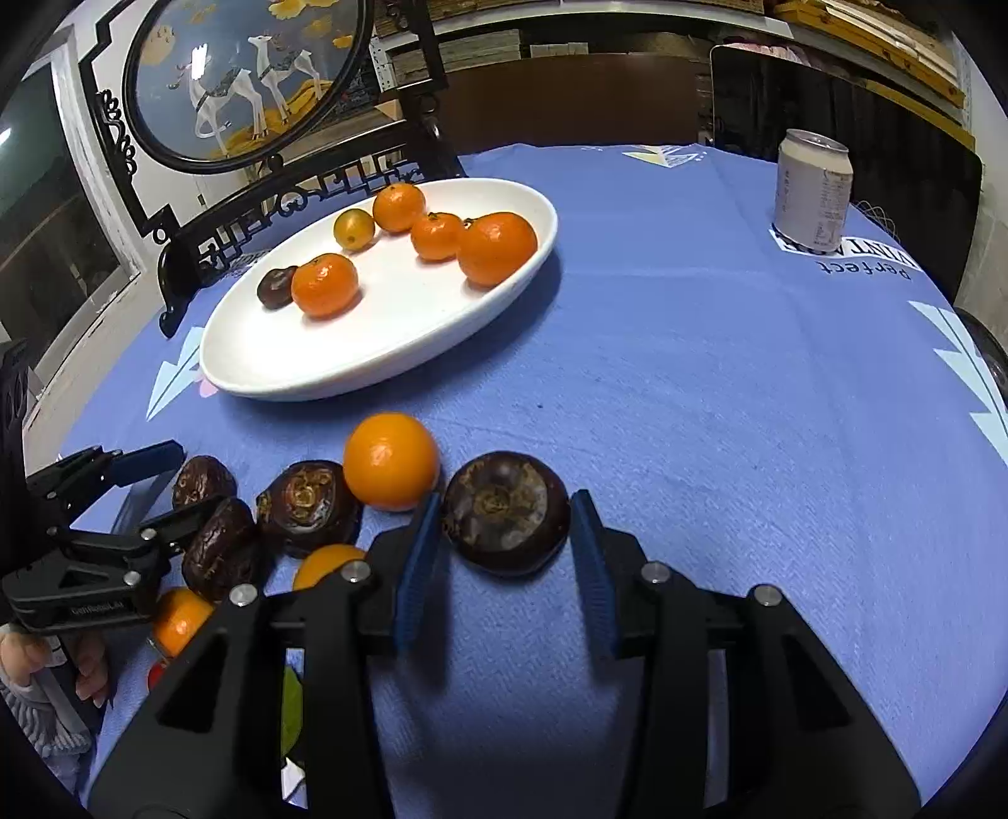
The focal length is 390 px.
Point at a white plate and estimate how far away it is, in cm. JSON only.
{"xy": [414, 308], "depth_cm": 21.9}
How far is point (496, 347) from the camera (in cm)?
19.4
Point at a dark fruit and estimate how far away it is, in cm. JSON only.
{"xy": [505, 513], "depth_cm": 11.4}
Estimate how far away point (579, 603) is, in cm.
10.9
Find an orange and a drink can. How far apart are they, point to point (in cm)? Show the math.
Orange: pixel (390, 456), depth: about 12.6 cm
Drink can: pixel (806, 203), depth: about 19.0 cm
Gap across the image: about 30.7 cm
Depth gap = 19.0 - 12.6 = 6.4 cm
Straight-line distance = sqrt(gap across the image^2 + depth gap^2) = sqrt(30.7^2 + 6.4^2) = 31.4 cm
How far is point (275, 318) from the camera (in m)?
0.25
